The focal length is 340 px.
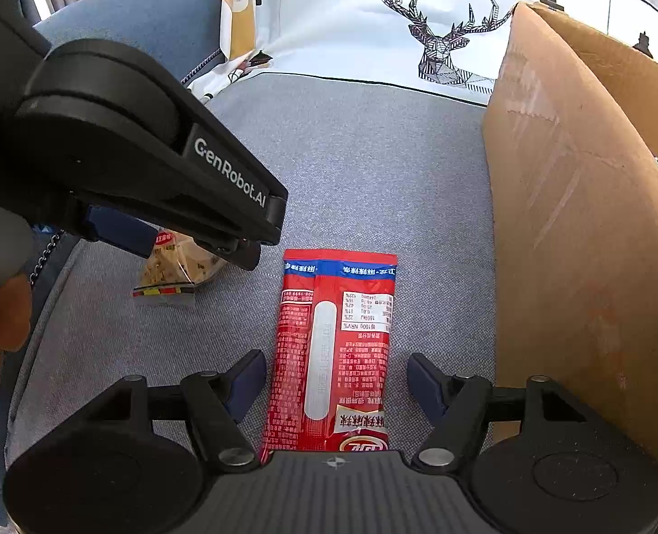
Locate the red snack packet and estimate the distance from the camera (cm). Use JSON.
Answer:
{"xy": [336, 347], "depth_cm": 16.3}

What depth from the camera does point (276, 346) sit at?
166 mm

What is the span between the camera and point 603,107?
0.080 m

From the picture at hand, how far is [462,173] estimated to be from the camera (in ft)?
0.788

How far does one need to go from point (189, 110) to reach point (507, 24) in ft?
1.529

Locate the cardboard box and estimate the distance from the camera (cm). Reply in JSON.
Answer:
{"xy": [581, 247], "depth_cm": 9.6}

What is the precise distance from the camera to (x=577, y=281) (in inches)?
3.81

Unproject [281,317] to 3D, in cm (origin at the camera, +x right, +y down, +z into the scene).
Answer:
(-2.5, 2.6, 17.4)

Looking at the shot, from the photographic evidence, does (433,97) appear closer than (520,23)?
No

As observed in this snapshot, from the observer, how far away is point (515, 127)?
0.182 metres

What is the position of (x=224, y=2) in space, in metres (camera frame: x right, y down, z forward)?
(-0.121, -0.303, 0.285)

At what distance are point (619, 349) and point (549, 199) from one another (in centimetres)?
8.5

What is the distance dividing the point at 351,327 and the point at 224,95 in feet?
0.962

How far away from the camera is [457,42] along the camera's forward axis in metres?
0.346

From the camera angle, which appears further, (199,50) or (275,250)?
(199,50)

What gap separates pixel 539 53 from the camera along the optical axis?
5.39 inches

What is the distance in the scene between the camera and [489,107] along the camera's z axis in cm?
25.4

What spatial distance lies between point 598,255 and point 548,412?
0.053 metres

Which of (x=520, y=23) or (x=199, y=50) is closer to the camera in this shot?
(x=520, y=23)
